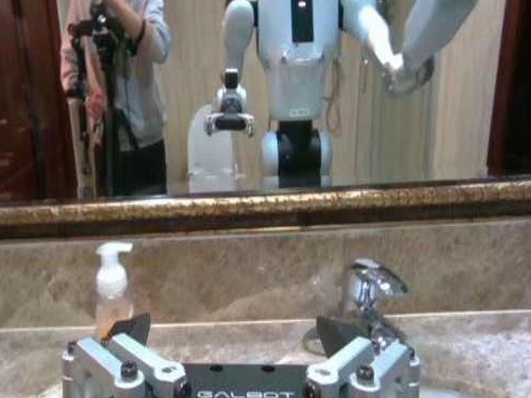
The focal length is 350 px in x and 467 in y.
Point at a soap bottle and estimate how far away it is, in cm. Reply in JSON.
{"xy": [115, 301], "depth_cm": 36.7}
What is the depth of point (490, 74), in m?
1.29
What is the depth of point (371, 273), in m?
0.34
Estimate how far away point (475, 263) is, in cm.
42.6
